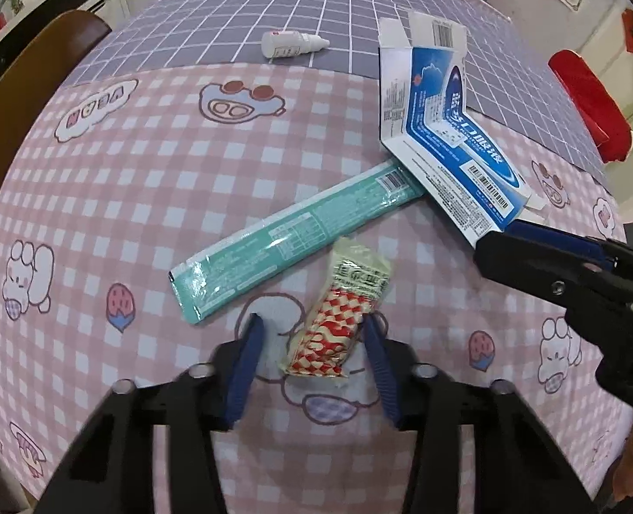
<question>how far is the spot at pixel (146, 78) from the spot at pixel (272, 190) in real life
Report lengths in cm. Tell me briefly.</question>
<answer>Between the spot at pixel (272, 190) and the spot at pixel (146, 78), the distance is 17.6 centimetres.</answer>
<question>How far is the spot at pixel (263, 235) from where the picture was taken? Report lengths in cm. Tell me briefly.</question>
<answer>The camera is separated from the spot at pixel (263, 235) by 13.4 centimetres.</answer>
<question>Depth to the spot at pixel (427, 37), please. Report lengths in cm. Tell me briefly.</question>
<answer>The spot at pixel (427, 37) is at a depth of 11.7 centimetres.</answer>
